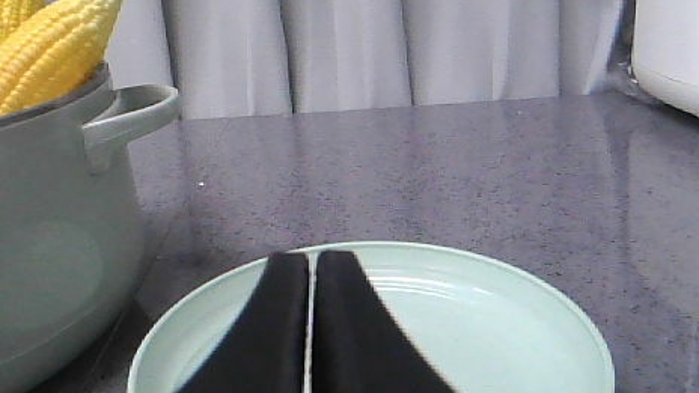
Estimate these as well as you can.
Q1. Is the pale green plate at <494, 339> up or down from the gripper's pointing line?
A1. Down

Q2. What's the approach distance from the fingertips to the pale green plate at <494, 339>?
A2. Approx. 18.4 cm

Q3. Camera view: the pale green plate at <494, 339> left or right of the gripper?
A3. Right

